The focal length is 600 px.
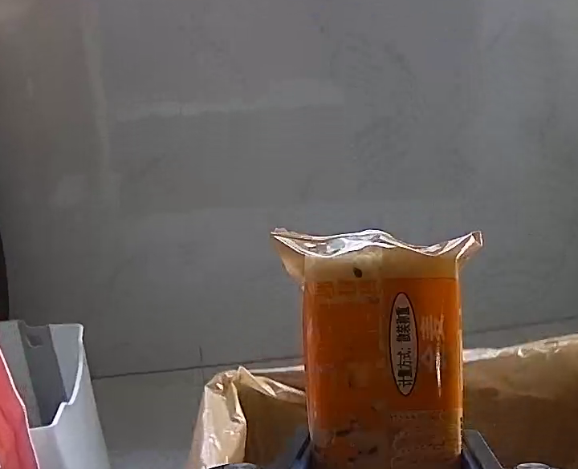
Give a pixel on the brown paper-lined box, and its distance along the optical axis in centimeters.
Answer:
(557, 398), 29.5 centimeters

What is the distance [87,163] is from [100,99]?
0.474 ft

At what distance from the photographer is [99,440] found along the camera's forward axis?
1.046m

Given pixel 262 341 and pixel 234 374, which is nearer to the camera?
pixel 234 374

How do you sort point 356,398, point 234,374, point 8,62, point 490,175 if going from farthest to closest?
1. point 490,175
2. point 8,62
3. point 234,374
4. point 356,398

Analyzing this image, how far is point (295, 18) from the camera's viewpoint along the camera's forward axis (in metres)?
1.238

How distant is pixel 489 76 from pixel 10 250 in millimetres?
1196

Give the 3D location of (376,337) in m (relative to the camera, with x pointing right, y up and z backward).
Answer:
(0.018, -0.022, -0.123)

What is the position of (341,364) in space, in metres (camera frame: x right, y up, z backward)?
(0.011, -0.027, -0.123)

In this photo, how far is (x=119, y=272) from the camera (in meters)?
1.383

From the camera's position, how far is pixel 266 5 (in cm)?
121.8

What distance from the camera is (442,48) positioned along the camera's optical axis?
4.284 feet

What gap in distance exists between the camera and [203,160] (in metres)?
1.323

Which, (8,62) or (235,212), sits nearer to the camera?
(8,62)

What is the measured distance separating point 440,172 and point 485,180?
0.128m

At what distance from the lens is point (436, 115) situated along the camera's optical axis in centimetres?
136.7

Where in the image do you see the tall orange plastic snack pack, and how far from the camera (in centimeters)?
[384,398], 12.1 centimeters

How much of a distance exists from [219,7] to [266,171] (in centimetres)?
38.2

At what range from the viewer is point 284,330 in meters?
1.519
